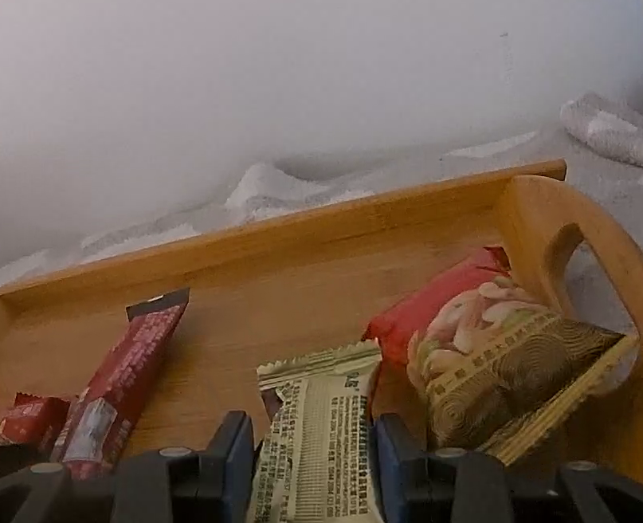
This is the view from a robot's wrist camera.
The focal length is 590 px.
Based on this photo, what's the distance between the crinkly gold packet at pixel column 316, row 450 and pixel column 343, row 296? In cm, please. Approx. 13.0cm.
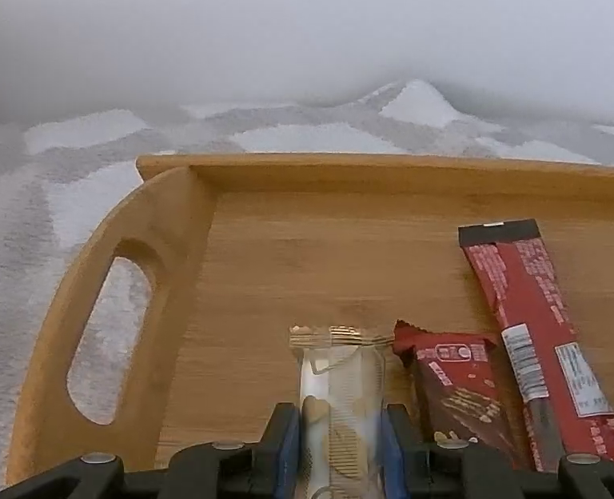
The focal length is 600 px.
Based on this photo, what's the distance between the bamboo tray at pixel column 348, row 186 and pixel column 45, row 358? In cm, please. Approx. 17.1cm.
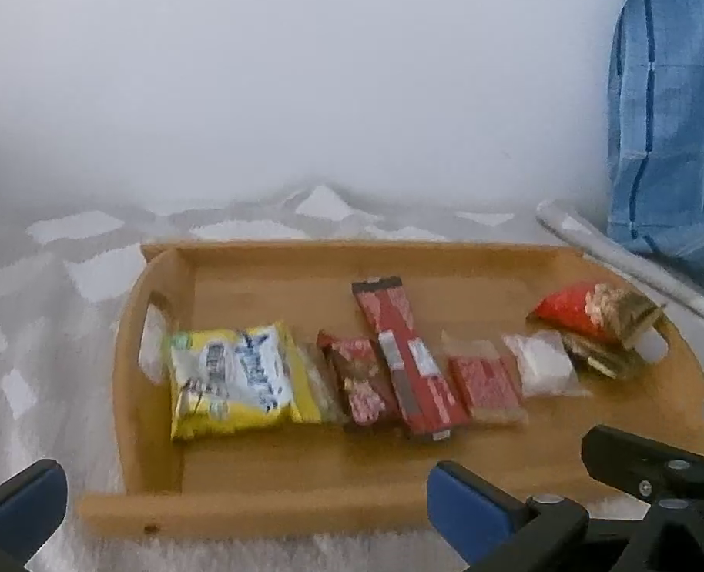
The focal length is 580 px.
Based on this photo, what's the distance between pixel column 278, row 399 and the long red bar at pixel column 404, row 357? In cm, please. Approx. 8.9cm.
